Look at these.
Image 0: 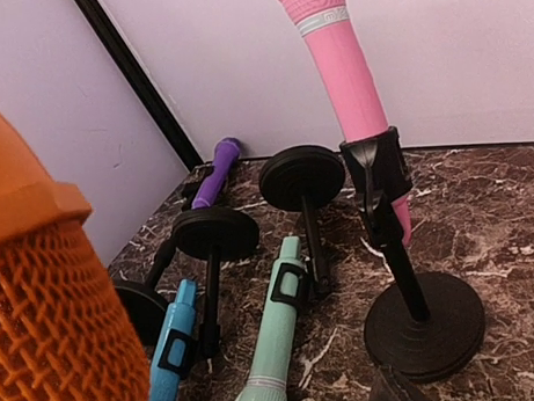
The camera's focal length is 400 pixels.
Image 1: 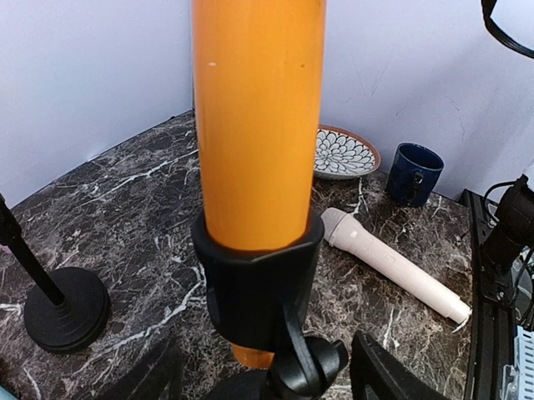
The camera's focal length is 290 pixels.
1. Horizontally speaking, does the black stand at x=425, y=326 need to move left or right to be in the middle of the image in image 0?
left
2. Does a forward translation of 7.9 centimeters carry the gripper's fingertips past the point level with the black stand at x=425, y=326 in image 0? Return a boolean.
false
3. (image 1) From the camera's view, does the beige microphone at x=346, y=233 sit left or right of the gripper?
right
